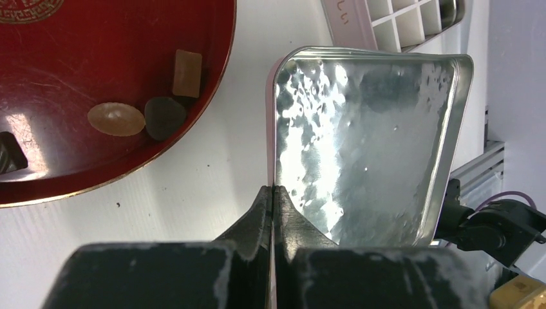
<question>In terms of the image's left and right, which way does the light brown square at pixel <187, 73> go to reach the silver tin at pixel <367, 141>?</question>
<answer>right</answer>
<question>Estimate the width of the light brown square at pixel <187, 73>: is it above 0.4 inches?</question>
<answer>Yes.</answer>
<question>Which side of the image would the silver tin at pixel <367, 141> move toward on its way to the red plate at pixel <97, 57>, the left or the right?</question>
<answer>left</answer>
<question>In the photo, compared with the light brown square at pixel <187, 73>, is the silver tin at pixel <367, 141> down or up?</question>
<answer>down</answer>
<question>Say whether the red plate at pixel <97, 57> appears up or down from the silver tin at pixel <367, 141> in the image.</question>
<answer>up</answer>
